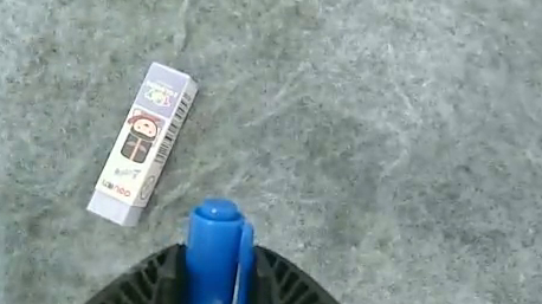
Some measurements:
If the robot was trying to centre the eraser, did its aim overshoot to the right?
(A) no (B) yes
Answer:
(B)
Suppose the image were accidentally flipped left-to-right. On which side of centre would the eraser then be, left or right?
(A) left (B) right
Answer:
(B)
